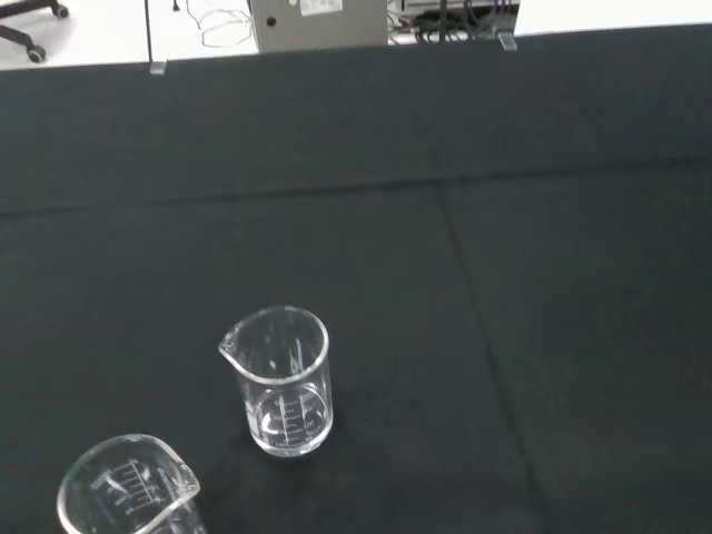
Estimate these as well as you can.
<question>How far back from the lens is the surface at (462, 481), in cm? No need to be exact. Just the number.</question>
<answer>48</answer>
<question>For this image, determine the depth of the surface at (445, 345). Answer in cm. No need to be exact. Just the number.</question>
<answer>57</answer>
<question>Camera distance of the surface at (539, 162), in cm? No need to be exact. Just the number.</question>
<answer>76</answer>
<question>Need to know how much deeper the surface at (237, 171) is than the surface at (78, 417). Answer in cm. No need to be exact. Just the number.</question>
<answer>23</answer>
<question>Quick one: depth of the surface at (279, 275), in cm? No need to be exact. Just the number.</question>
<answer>64</answer>
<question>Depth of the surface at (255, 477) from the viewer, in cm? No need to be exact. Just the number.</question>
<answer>49</answer>
